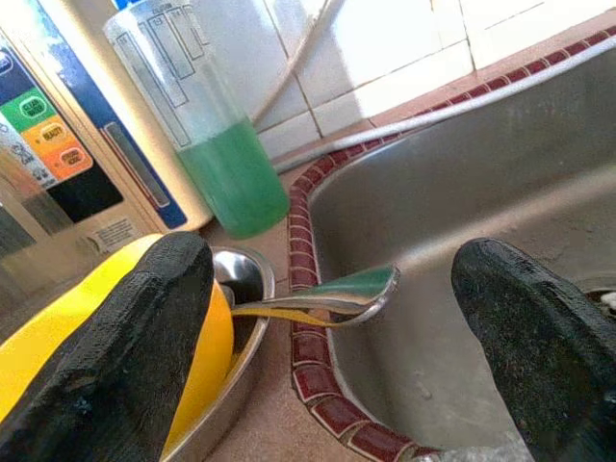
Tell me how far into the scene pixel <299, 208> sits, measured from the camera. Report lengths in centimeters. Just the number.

32.8

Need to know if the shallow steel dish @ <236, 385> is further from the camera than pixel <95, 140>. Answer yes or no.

No.

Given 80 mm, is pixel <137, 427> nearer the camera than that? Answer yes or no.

Yes.

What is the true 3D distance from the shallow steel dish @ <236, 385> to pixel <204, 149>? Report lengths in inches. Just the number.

7.1

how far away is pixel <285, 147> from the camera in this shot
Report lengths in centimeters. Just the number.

46.8

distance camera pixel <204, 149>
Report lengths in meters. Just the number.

0.275

